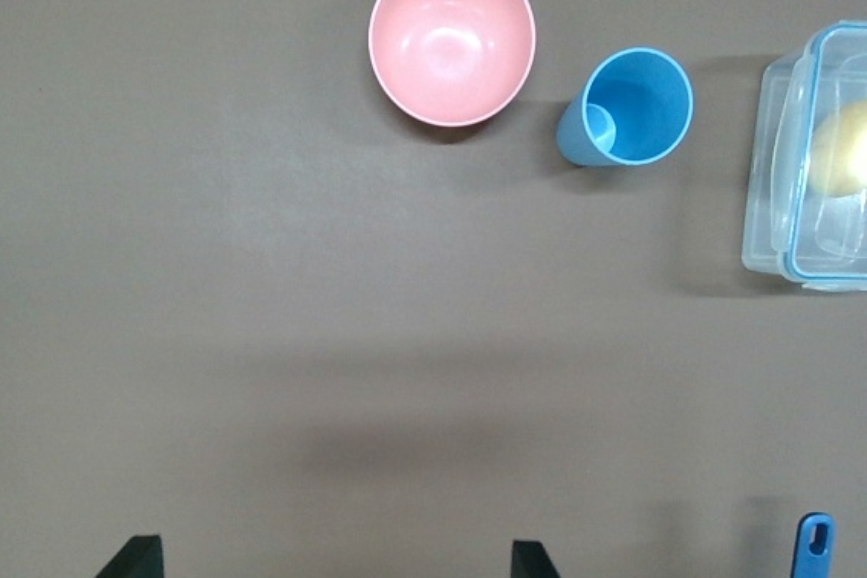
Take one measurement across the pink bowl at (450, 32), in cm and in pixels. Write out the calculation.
Actual size ≈ 13.5 cm
Opposite edges: (369, 47), (534, 47)
Size in pixels = 534 − 369 = 165 px
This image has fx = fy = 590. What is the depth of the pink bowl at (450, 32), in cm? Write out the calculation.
Distance from the camera = focal length × actual size / size in pixels = 590 × 13.5 / 165 = 48.3 cm
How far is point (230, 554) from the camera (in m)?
0.59
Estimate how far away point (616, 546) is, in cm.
59.7
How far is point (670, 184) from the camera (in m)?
0.55
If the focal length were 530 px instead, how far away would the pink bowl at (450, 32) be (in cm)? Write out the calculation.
Distance from the camera = focal length × actual size / size in pixels = 530 × 13.5 / 165 = 43.4 cm
